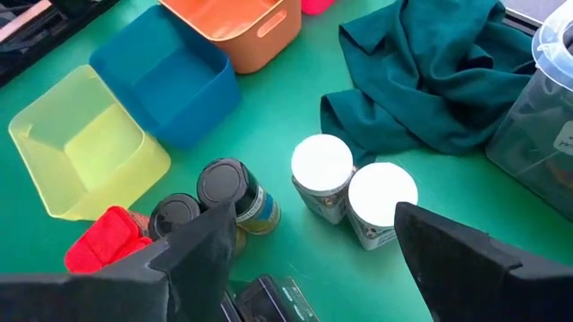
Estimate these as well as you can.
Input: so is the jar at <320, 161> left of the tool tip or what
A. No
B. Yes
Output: A
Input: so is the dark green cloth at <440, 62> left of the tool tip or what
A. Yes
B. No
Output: B
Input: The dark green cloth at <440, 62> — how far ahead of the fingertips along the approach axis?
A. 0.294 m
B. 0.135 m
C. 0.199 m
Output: C
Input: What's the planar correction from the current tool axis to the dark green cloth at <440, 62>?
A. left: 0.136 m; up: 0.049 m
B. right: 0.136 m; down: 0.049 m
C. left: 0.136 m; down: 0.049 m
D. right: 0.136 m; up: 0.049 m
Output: D
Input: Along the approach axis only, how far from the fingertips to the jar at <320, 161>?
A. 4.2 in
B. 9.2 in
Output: A
